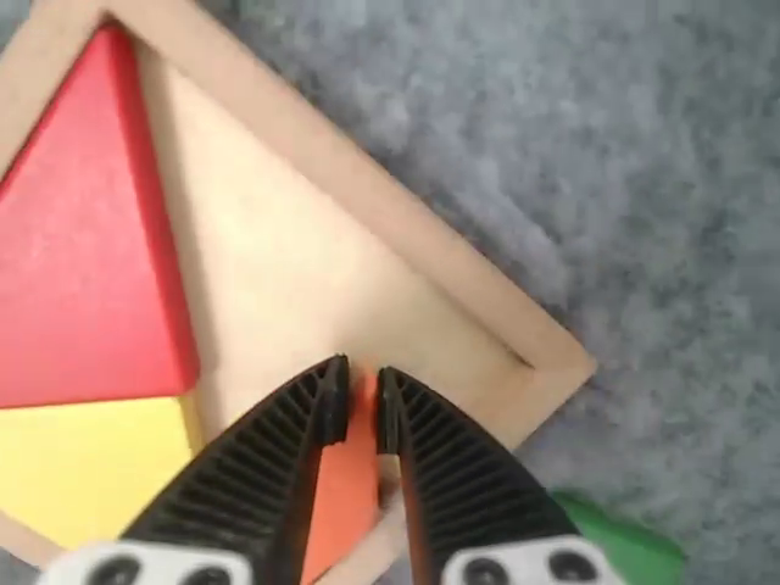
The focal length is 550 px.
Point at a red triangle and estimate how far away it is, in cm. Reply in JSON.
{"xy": [95, 323], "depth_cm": 10.9}
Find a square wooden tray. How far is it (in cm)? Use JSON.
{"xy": [283, 212], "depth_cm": 11.0}
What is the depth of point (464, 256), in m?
0.110
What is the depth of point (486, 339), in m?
0.121
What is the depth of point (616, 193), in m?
0.111
